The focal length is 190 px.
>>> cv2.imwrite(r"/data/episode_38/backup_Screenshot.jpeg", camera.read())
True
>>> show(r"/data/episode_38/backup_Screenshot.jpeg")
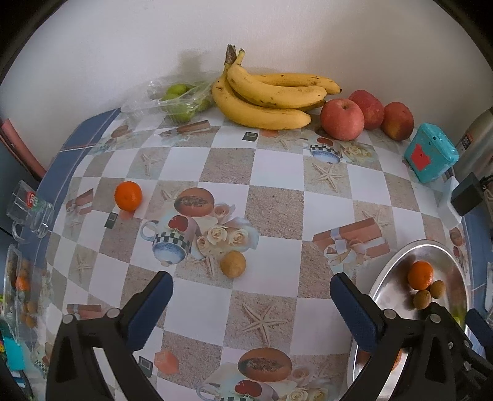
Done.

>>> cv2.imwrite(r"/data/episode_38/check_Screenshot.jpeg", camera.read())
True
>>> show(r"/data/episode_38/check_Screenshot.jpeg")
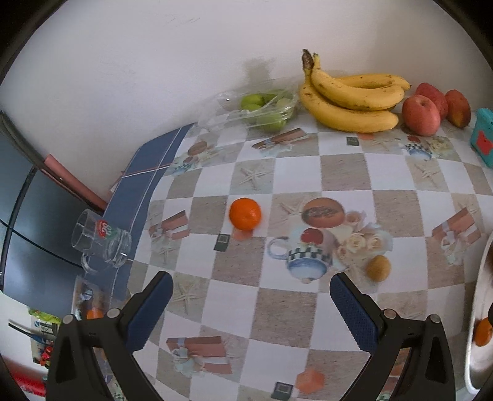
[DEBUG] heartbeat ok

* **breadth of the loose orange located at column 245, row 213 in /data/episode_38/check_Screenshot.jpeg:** 38 millimeters
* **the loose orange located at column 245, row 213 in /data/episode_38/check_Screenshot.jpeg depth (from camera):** 221 millimeters
